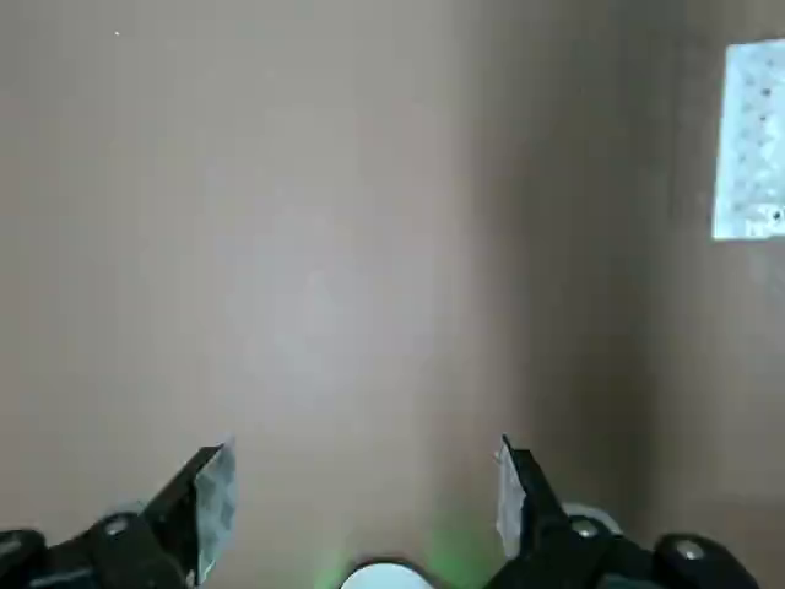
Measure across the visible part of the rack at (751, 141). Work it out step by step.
Physical span ~ 22.3 cm
Edge pixels: (748, 43), (748, 239)
Apparent span = 239 - 43 = 196 px
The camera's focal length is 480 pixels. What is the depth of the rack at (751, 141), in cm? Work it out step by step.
Depth = focal length * physical span / apparent span = 480 * 22.3 / 196 = 54.6 cm
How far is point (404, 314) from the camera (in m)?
0.614
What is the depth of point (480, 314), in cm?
61.2
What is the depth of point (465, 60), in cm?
54.5
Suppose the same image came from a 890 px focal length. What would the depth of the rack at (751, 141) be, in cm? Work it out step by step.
Depth = focal length * physical span / apparent span = 890 * 22.3 / 196 = 101.3 cm
